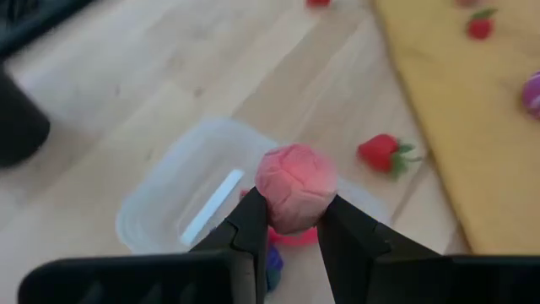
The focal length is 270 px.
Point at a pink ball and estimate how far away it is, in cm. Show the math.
Pixel: (294, 176)
Opposite edges: (282, 147), (314, 224)
Size in pixels = √((314 − 282)² + (224 − 147)²) = 83 px
Actual size ≈ 2.8 cm
Depth = focal length × actual size / size in pixels = 270 × 2.8 / 83 = 9.1 cm
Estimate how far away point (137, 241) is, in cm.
20.5
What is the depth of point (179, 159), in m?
0.272
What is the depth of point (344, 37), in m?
0.338
